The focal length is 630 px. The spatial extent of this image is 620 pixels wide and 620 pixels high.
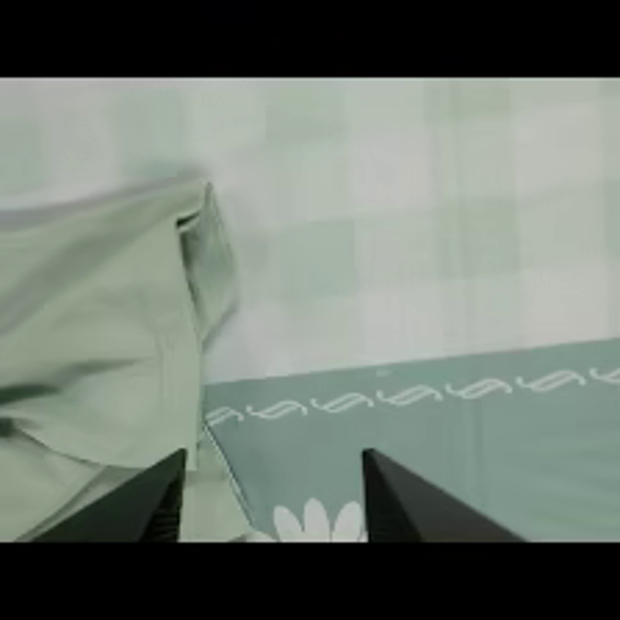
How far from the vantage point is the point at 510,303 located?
0.322 metres

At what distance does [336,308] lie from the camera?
13.14 inches

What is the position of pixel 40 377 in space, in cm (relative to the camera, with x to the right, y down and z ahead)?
(-13.0, 1.8, 36.1)

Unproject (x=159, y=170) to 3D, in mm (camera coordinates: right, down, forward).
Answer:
(-58, -93, 336)

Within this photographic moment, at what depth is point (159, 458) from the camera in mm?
358

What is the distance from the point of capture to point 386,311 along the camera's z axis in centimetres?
33.1

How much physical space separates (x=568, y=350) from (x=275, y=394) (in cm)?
15.2

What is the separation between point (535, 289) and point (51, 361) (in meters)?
0.263

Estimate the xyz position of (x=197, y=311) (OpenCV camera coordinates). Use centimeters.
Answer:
(-3.8, -1.9, 34.4)

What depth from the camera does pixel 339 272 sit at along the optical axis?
331 mm

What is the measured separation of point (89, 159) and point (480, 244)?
8.23 inches

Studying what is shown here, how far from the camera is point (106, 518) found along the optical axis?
0.141 m

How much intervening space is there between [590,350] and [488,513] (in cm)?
10.0

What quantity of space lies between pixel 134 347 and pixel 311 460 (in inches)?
4.56

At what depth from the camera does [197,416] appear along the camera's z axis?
13.84 inches

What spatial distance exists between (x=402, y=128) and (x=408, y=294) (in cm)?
8.3

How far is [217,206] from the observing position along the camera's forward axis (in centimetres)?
33.5

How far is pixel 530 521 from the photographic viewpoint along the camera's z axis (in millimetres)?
336
